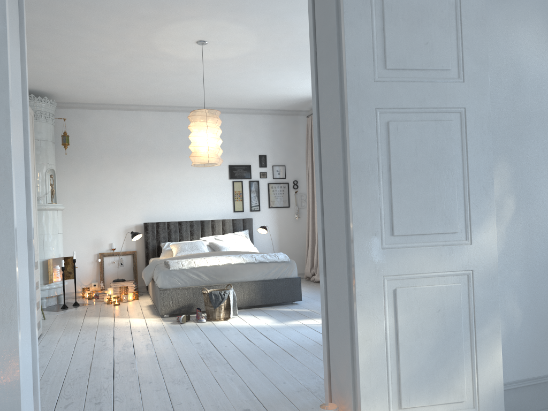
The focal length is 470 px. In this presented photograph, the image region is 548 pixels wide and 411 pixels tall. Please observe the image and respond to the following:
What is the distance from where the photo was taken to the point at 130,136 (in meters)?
7.17

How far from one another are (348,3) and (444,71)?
0.52 meters

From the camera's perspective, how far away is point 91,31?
4.37m

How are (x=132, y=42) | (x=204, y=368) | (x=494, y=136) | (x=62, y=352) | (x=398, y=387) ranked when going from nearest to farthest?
1. (x=398, y=387)
2. (x=494, y=136)
3. (x=204, y=368)
4. (x=62, y=352)
5. (x=132, y=42)

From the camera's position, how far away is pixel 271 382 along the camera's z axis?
3003 mm

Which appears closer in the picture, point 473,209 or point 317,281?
point 473,209

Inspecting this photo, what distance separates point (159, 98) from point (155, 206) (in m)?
1.63

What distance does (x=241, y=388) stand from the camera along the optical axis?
114 inches

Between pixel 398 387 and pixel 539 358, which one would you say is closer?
pixel 398 387

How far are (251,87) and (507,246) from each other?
4735mm

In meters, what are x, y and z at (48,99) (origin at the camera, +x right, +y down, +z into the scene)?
(-2.97, -1.51, 6.25)

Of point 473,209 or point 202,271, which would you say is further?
point 202,271

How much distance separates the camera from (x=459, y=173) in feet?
6.88

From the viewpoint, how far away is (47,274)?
20.0 feet

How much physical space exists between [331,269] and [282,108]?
5876 millimetres

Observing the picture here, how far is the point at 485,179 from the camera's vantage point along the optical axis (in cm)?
211

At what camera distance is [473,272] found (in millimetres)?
2093

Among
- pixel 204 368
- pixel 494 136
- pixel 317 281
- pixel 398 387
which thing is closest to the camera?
pixel 398 387

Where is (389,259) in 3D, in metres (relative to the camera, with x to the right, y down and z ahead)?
(0.50, 0.19, 2.03)

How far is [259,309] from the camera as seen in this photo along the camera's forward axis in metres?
5.44

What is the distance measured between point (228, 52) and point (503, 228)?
364cm

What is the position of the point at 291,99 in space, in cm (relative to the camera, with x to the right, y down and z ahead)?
(27, -174, 721)

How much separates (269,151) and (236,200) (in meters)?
1.01
